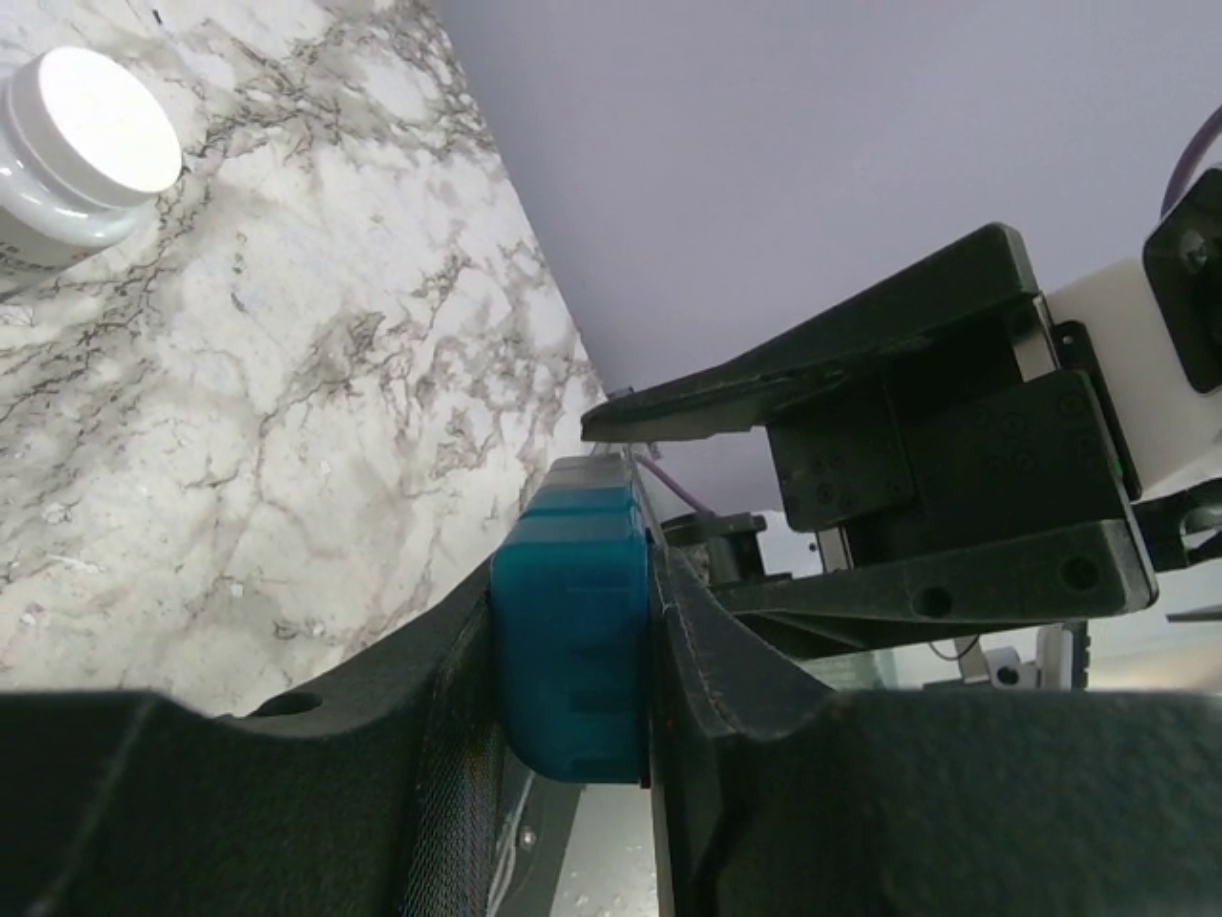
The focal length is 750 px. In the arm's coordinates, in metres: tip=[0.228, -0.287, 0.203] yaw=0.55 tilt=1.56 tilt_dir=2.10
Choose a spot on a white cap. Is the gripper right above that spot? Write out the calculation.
White cap: pixel (90, 123)
Where the gripper would land: left of the image
Gap right in the image ≈ -0.086 m (measured parallel to the ground, though from here the point appears right of the landing spot)
Gap up in the image ≈ 0.110 m
Image right, in the arm's axes = (cos(yaw), sin(yaw)) = (cos(0.55), sin(0.55)) = (0.853, 0.523)
Image up, in the arm's axes = (-sin(yaw), cos(yaw)) = (-0.523, 0.853)
Move = gap right · image right + gap up · image up = -0.086 · (0.853, 0.523) + 0.110 · (-0.523, 0.853) = (-0.131, 0.049) m
New position = tip + move = (0.228, -0.287) + (-0.131, 0.049) = (0.097, -0.238) m
Length of the move = √((-0.131)² + 0.049²) = 0.140 m
Lined up (within 0.02 m)? 0.140 ≥ 0.02, so no
